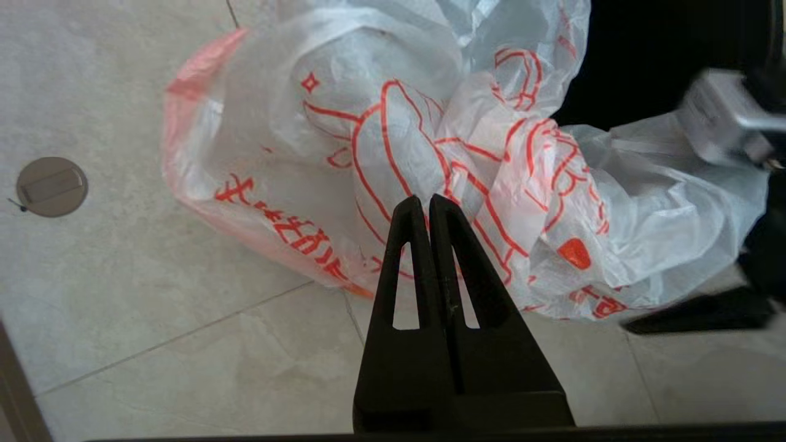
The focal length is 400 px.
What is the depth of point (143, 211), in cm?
41.2
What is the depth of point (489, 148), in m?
0.149
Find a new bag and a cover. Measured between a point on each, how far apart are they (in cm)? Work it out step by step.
New bag: pixel (393, 154), depth ≈ 14.4 cm
Cover: pixel (51, 187), depth ≈ 40.0 cm
Gap across the image ≈ 34.1 cm
Depth gap = 40.0 - 14.4 = 25.6 cm
Straight-line distance = sqrt(gap across the image^2 + depth gap^2) = sqrt(34.1^2 + 25.6^2) = 42.6 cm
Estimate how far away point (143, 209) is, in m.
0.413
